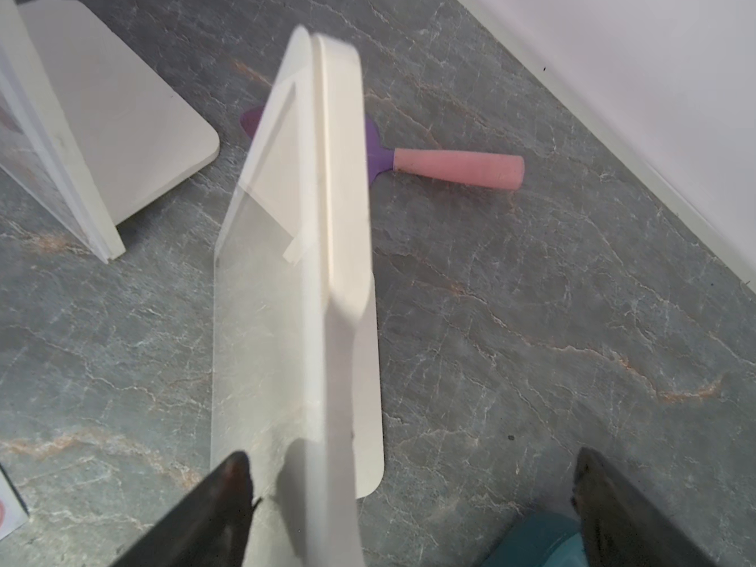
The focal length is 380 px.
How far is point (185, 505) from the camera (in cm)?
7.4
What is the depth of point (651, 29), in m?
0.29
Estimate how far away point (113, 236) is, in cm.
21.8
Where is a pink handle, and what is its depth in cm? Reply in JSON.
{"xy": [489, 170], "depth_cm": 29.4}
